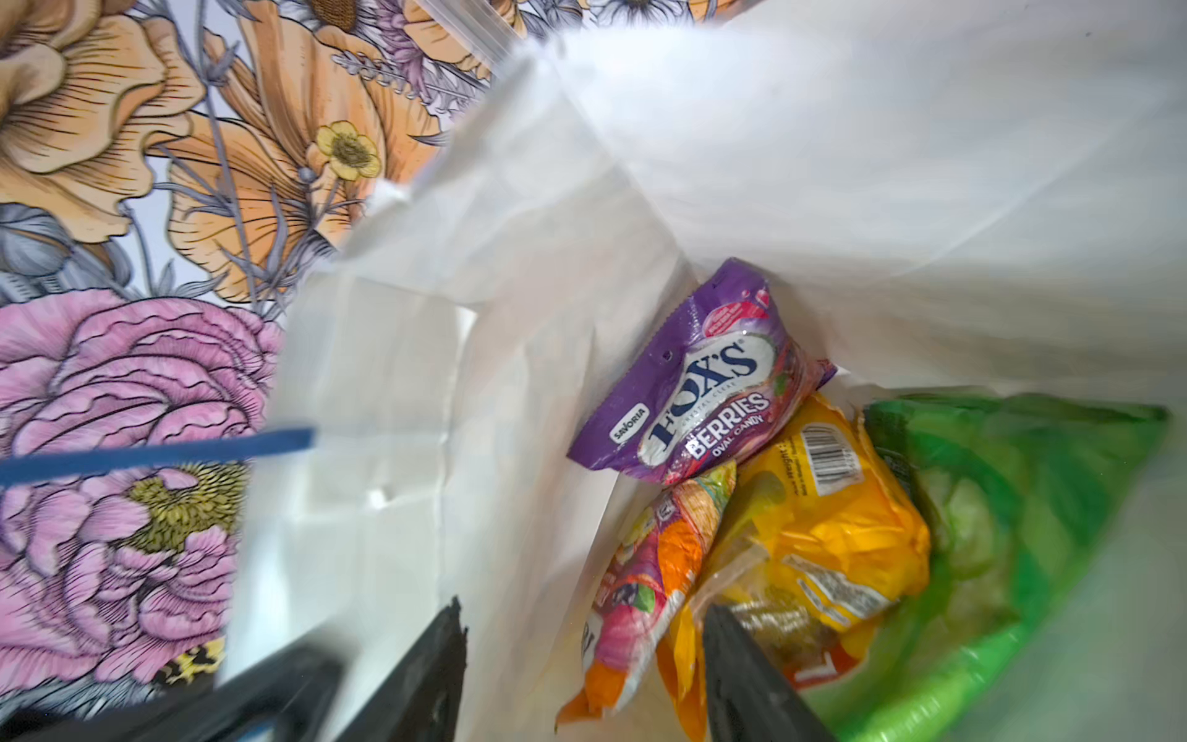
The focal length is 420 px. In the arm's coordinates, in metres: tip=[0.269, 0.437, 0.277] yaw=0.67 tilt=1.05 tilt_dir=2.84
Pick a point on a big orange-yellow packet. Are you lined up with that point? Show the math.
Big orange-yellow packet: pixel (818, 554)
Spot straight below the gripper: (786, 587)
Error right in the picture: about 0.012 m
Error up in the picture: about 0.012 m
Picture right, in the arm's axes = (cos(yaw), sin(yaw)) = (cos(0.67), sin(0.67)) = (0.784, 0.621)
Picture up, in the arm's axes = (-sin(yaw), cos(yaw)) = (-0.621, 0.784)
Move = error right * picture right + error up * picture up = 0.012 * (0.784, 0.621) + 0.012 * (-0.621, 0.784) = (0.002, 0.017) m
Target = tip + move = (0.269, 0.437) + (0.002, 0.017) = (0.271, 0.454) m
Length of the move = sqrt(0.002^2 + 0.017^2) = 0.017 m
Lined up (within 0.02 m)? 0.017 < 0.02, so yes
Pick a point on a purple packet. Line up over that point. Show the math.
Purple packet: pixel (719, 379)
Spot straight below the gripper: (786, 587)
Error right in the picture: about -0.013 m
Error up in the picture: about 0.090 m
Picture right, in the arm's axes = (cos(yaw), sin(yaw)) = (cos(0.67), sin(0.67)) = (0.784, 0.621)
Picture up, in the arm's axes = (-sin(yaw), cos(yaw)) = (-0.621, 0.784)
Move = error right * picture right + error up * picture up = -0.013 * (0.784, 0.621) + 0.090 * (-0.621, 0.784) = (-0.066, 0.062) m
Target = tip + move = (0.269, 0.437) + (-0.066, 0.062) = (0.203, 0.499) m
Length of the move = sqrt((-0.066)^2 + 0.062^2) = 0.091 m
Lined up already (within 0.02 m)? 0.091 >= 0.02, so no
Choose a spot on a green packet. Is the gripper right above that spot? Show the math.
Green packet: pixel (1016, 472)
Spot straight below the gripper: (786, 587)
Error right in the picture: about 0.082 m
Error up in the picture: about 0.039 m
Picture right, in the arm's axes = (cos(yaw), sin(yaw)) = (cos(0.67), sin(0.67)) = (0.784, 0.621)
Picture up, in the arm's axes = (-sin(yaw), cos(yaw)) = (-0.621, 0.784)
Move = error right * picture right + error up * picture up = 0.082 * (0.784, 0.621) + 0.039 * (-0.621, 0.784) = (0.040, 0.081) m
Target = tip + move = (0.269, 0.437) + (0.040, 0.081) = (0.309, 0.518) m
Length of the move = sqrt(0.040^2 + 0.081^2) = 0.090 m
Lined up (within 0.02 m)? 0.090 >= 0.02, so no
